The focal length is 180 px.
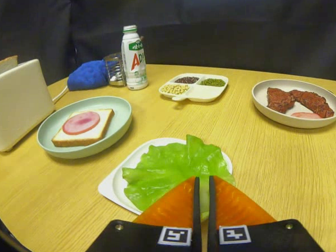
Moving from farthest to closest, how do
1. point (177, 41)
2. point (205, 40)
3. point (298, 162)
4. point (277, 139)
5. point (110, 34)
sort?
point (110, 34) → point (177, 41) → point (205, 40) → point (277, 139) → point (298, 162)

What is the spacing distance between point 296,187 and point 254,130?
151 mm

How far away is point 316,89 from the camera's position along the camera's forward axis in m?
0.328

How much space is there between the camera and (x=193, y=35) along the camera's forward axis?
0.600 m

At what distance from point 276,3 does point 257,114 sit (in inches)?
16.91

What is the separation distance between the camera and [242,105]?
15.25 inches

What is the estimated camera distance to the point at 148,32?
69.2 centimetres

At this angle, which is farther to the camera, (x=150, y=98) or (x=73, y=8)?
(x=73, y=8)

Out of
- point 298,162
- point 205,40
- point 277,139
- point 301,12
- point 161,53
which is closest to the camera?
point 298,162

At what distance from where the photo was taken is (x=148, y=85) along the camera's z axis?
58.1 centimetres

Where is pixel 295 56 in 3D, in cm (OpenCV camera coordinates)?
(40.7, -25.4, 45.4)

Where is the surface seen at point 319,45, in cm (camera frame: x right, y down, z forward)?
(46.8, -28.3, 38.3)

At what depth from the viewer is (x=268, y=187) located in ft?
0.616

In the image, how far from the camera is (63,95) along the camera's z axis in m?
0.577

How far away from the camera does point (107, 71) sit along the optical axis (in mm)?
575

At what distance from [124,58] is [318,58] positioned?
61.5 cm

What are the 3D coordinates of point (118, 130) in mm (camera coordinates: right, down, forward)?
(-80, 9, 294)

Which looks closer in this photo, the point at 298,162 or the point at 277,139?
the point at 298,162

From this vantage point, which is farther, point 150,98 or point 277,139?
point 150,98

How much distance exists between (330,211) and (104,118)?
0.396m

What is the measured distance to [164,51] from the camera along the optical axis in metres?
0.708

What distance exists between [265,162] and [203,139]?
0.110 metres

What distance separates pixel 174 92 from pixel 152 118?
0.118 m
